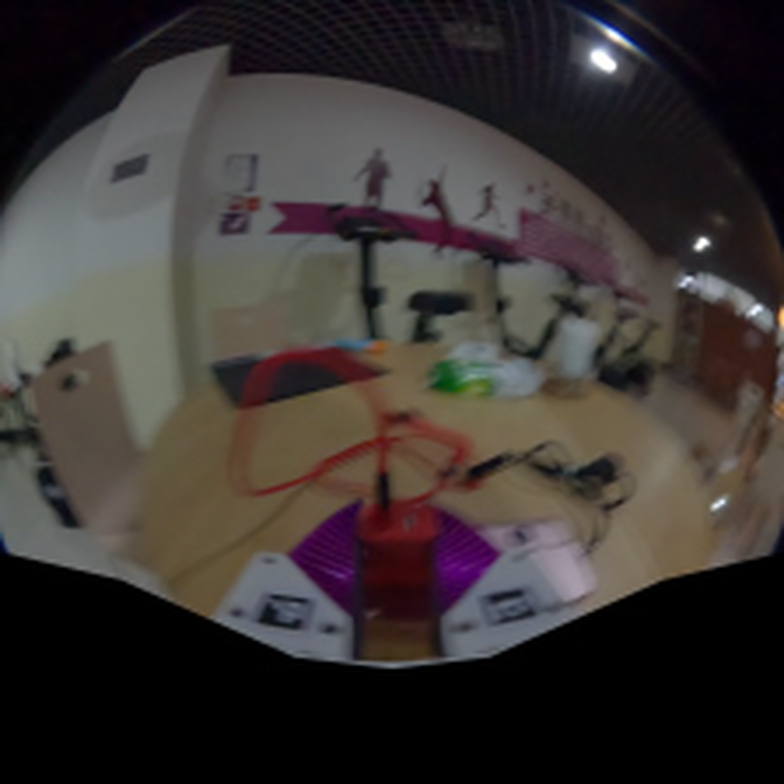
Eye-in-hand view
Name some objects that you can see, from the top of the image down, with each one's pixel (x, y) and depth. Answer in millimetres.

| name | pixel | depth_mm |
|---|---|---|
| exercise bike | [568, 302] | 1681 |
| exercise bike | [624, 316] | 2314 |
| wooden chair | [260, 327] | 1259 |
| white bottle | [579, 337] | 530 |
| exercise bike | [631, 372] | 3353 |
| black laptop | [299, 379] | 542 |

